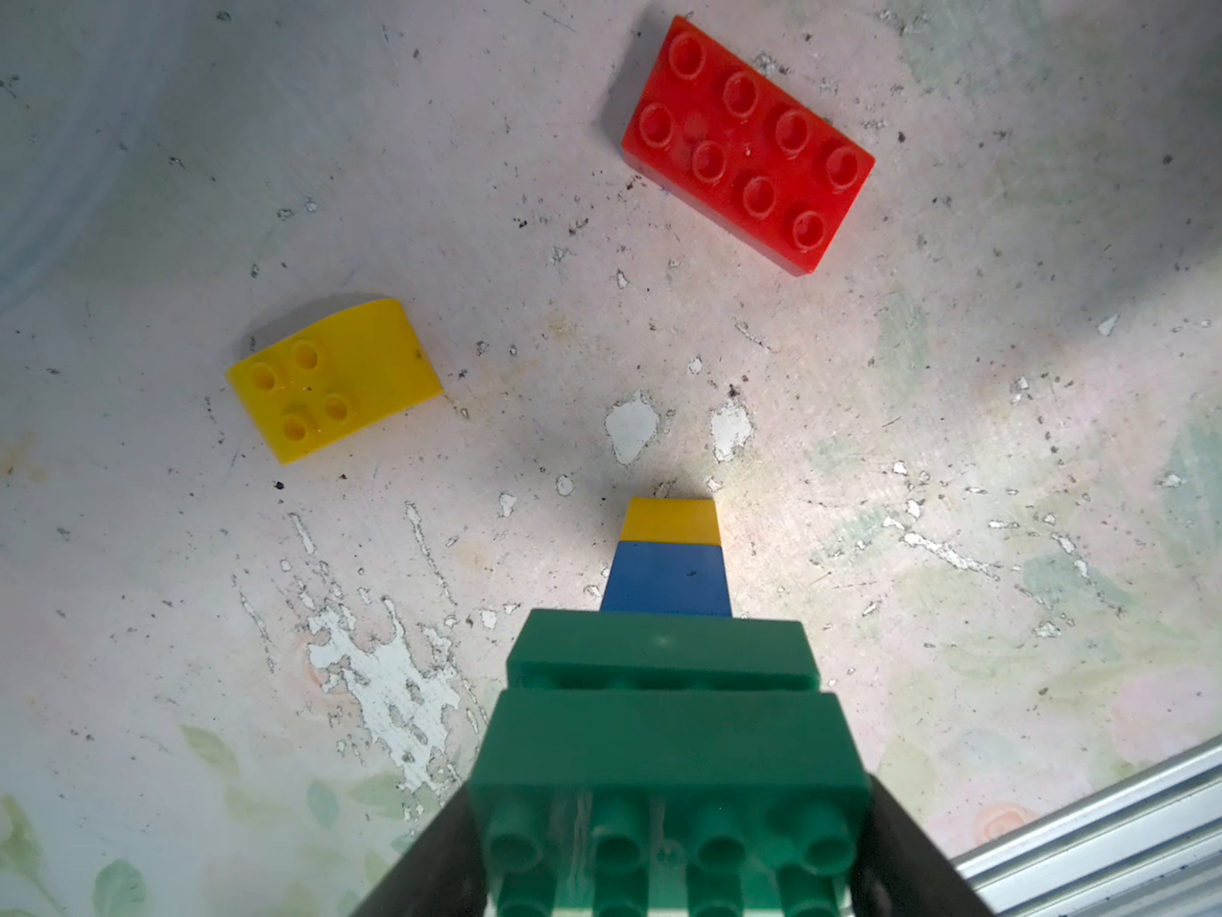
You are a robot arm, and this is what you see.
Quick one: depth of the yellow round-topped brick near (333,378)?
A. 0.625 m B. 0.161 m C. 0.317 m
Answer: B
What is the depth value of the loose red oblong brick near (748,145)?
A. 0.045 m B. 0.141 m C. 0.079 m
Answer: B
Give me the longest visible dimension of the loose red oblong brick near (748,145).
A. 0.063 m B. 0.125 m C. 0.089 m D. 0.045 m
Answer: A
What's the physical length of the yellow round-topped brick near (333,378)?
A. 0.058 m B. 0.040 m
Answer: A
